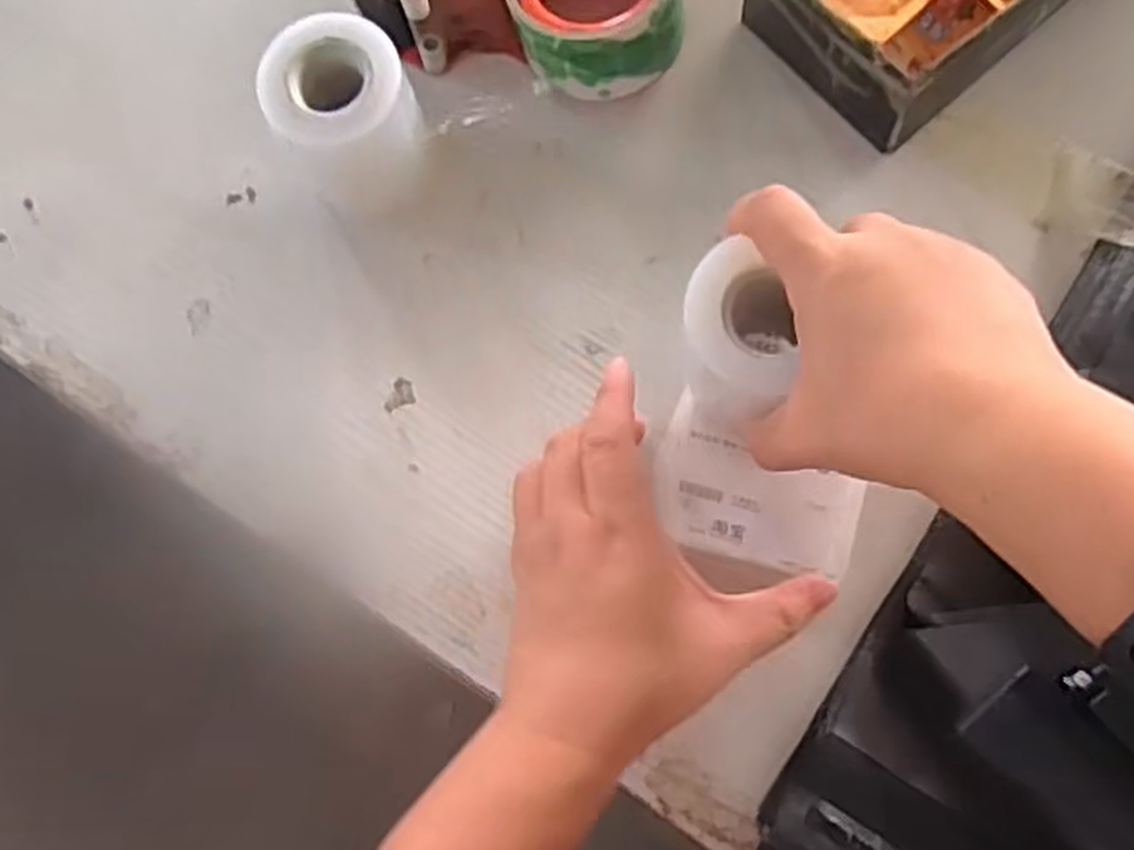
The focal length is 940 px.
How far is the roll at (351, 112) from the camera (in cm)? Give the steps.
Edge pixels: (343, 12), (344, 210)
Physical span ≈ 9.0 cm
Span in pixels = sqrt((344 - 343)^2 + (210 - 12)^2) = 198 px
Depth = focal length * physical span / span in pixels = 940 * 9.0 / 198 = 42.7 cm
